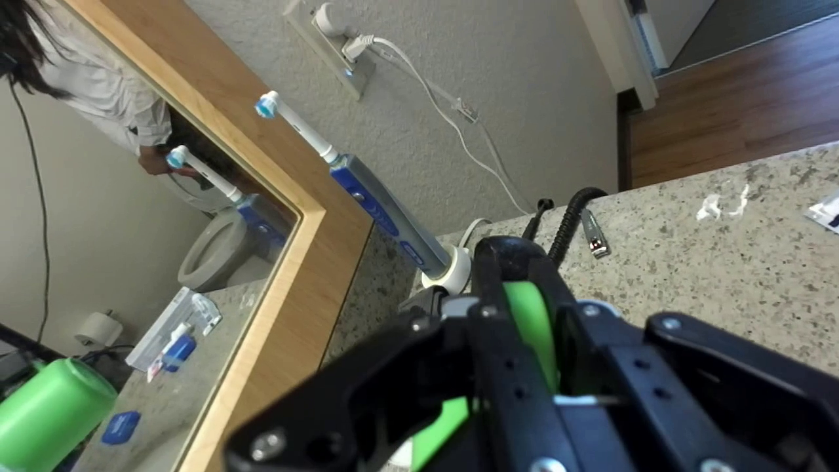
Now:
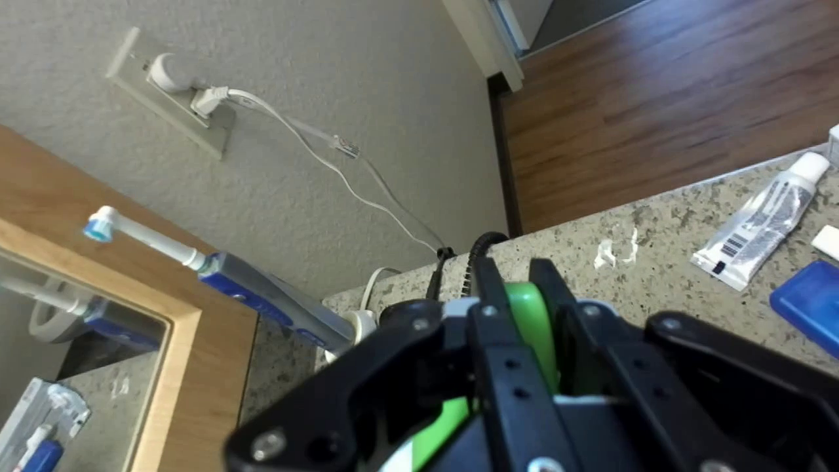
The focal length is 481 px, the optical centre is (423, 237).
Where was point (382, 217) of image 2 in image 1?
[490, 190]
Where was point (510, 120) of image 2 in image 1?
[636, 137]
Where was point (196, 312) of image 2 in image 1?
[322, 211]
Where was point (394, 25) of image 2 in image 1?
[528, 24]
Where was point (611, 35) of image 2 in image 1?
[766, 57]
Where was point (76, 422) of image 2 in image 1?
[209, 324]
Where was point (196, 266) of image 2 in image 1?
[330, 159]
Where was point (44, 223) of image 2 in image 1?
[227, 106]
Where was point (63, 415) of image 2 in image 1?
[200, 317]
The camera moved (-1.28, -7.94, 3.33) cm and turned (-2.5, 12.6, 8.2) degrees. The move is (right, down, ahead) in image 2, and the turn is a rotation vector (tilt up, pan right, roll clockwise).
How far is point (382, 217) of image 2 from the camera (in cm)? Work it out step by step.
Same point in image 1: (490, 190)
Lens distortion: small
Corrected for the turn = (490, 190) rotated by (2.5, -12.6, -8.2) degrees = (375, 167)
Shift in y = 167 - 217 = -50 px
Pixels from centre = 167 - 237 = -70 px
Depth = (focal length * move down - pixels from centre * move ahead) / shift = (481 * (-7.94) - (-70) * 3.33) / (-50) = (-3819.14 - (-233.1)) / (-50) = -3586.04 / (-50) = 71.7 cm
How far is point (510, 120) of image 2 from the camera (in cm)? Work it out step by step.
Same point in image 1: (636, 137)
Lens distortion: small
Corrected for the turn = (636, 137) rotated by (2.5, -12.6, -8.2) degrees = (504, 102)
Shift in y = 102 - 120 = -18 px
Pixels from centre = 102 - 237 = -135 px
Depth = (focal length * move down - pixels from centre * move ahead) / shift = (481 * (-7.94) - (-135) * 3.33) / (-18) = (-3819.14 - (-449.55)) / (-18) = -3369.59 / (-18) = 187.2 cm
